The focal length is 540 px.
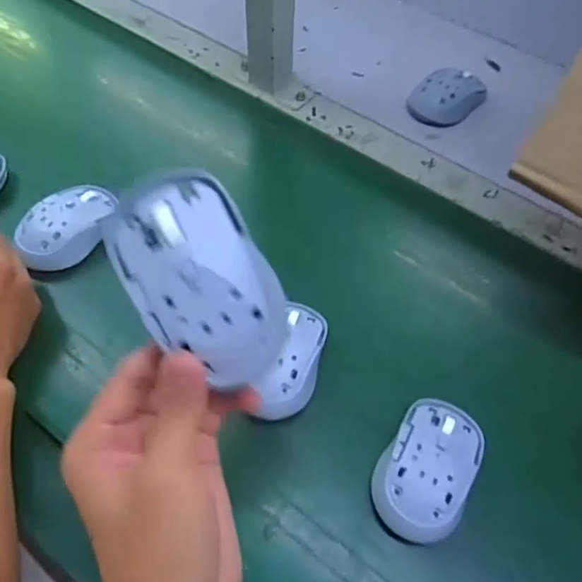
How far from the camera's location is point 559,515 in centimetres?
47.9

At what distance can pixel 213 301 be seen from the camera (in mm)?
231

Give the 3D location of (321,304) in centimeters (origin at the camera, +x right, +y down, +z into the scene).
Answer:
(3.6, 1.6, 64.4)

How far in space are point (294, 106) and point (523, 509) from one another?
0.473m

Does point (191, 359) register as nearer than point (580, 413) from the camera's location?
Yes

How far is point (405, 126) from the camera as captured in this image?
59.0 cm

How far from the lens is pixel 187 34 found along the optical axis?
26.16 inches

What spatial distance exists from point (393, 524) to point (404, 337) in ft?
0.839

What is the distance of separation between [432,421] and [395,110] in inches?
14.53

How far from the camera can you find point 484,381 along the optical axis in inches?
20.54

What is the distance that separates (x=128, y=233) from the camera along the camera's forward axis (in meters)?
0.234

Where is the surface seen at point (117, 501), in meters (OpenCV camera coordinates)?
(-0.073, 0.089, 0.226)

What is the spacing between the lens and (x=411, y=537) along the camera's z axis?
1.167 feet

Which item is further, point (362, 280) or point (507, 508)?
point (362, 280)

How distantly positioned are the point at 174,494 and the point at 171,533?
1.5 centimetres

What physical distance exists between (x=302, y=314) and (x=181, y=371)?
223mm

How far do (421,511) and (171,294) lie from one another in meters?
0.237

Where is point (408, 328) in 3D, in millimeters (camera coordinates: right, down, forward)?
(127, 41, 583)

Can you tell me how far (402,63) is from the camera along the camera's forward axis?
0.652 meters

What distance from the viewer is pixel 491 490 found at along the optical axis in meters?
0.529

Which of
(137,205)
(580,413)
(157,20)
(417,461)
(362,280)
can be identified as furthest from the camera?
(157,20)

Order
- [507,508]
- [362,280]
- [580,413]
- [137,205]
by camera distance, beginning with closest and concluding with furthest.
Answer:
[137,205], [580,413], [507,508], [362,280]
